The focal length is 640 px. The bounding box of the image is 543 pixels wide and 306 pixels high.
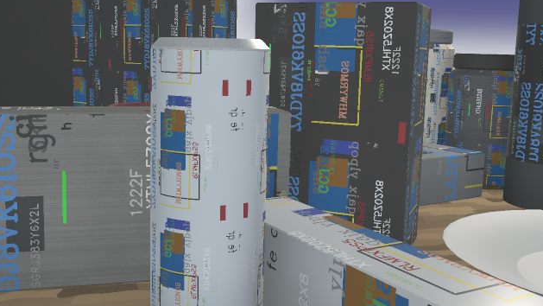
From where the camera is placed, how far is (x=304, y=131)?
0.42 m

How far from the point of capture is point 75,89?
629 mm

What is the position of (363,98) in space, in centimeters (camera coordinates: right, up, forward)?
(5.6, 3.3, 39.9)

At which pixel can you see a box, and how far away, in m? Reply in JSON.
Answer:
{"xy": [405, 299], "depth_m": 0.231}

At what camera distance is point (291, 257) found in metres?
0.29

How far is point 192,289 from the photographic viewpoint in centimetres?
27.6

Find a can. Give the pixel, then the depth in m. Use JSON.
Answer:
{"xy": [208, 187], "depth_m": 0.268}

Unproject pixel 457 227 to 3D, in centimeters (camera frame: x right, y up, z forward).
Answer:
(11.9, -4.8, 42.1)

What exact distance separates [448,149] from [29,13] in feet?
4.50

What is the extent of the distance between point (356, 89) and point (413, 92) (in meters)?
0.03

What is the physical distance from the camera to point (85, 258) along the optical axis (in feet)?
1.13

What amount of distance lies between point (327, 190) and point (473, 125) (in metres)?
0.26

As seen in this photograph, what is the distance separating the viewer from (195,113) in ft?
0.86

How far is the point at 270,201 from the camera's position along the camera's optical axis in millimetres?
354

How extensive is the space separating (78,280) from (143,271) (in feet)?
0.12

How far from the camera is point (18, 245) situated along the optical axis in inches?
13.10
